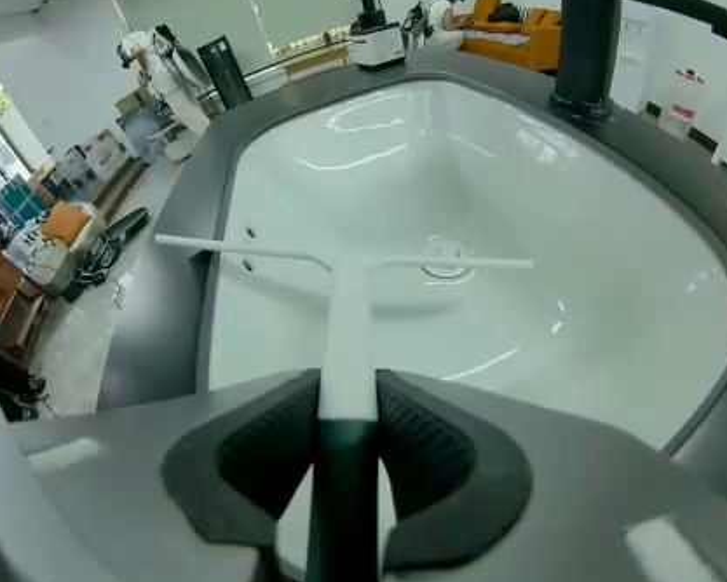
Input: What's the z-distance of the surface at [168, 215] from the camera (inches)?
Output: 8.4 inches
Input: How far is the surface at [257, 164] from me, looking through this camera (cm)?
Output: 27.7 centimeters
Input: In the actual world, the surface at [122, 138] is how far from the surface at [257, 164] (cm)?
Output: 471.3 centimeters
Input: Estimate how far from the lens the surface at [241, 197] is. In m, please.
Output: 0.229 meters
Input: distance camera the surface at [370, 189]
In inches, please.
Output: 13.0 inches
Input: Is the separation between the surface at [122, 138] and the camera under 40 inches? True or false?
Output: false
